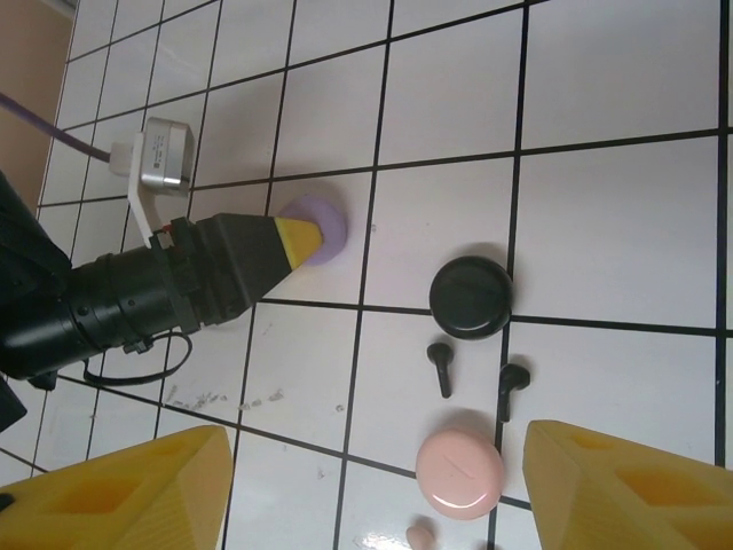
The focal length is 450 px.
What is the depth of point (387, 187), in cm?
31.7
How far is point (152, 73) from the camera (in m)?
0.49
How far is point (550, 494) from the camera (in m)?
0.08
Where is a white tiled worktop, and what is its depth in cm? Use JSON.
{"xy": [619, 229], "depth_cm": 24.0}
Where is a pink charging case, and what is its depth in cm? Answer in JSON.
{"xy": [458, 474], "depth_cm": 24.4}
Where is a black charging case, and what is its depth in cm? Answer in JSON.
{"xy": [470, 295], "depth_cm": 25.7}
